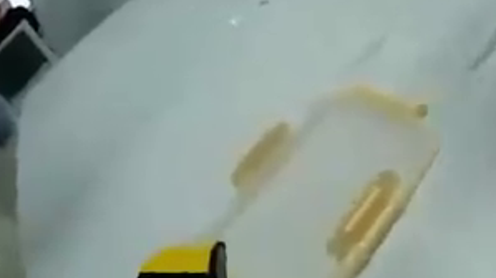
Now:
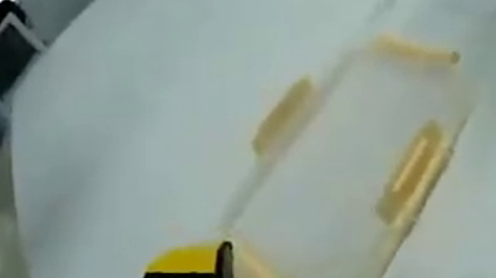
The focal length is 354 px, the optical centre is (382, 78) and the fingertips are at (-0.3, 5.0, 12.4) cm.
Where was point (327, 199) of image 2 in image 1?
[292, 234]
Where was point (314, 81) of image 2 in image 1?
[292, 126]
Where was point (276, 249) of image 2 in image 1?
[244, 274]
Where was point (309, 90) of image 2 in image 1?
[286, 133]
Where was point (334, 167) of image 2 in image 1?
[301, 206]
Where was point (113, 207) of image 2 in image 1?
[110, 218]
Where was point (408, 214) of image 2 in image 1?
[360, 253]
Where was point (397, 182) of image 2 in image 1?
[348, 225]
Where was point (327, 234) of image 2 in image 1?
[289, 265]
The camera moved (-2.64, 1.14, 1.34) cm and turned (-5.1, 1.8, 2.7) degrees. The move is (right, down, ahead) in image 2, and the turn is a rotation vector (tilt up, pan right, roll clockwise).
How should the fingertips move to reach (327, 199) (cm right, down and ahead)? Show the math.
In image 1: (292, 234)
Lens distortion: too large to triangulate
Depth by eye ≈ 19.9 cm
Right of the camera ≈ -3.3 cm
Down from the camera ≈ 7.2 cm
Offset = (right, down, depth) - fingertips = (-3.3, 7.2, 19.9) - (-0.3, 5.0, 12.4) = (-3.0, 2.2, 7.5) cm
Is that point where the fingertips would close? no
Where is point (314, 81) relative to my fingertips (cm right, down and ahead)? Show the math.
In image 1: (292, 126)
Lens distortion: small
Corrected for the turn = (292, 126) rotated by (5.1, -1.8, -2.7) degrees = (283, 99)
Shift in x = 283 - 314 = -31 px
Pixels from centre = 283 - 382 = -99 px
Depth = (focal length × move right - pixels from centre × move ahead) / shift = (354 × (-2.64) - (-99) × 1.34) / (-31) = (-934.56 - (-132.66)) / (-31) = -801.9 / (-31) = 25.9 cm
Right of the camera = (x - centre x) × depth / focal length = (314 - 382) × 25.9 / 354 = -5.0 cm
Down from the camera = (y - centre y) × depth / focal length = (81 - 78) × 25.9 / 354 = 0.2 cm
Offset = (right, down, depth) - fingertips = (-5.0, 0.2, 25.9) - (-0.3, 5.0, 12.4) = (-4.7, -4.8, 13.5) cm
Is that point where the fingertips would close? no
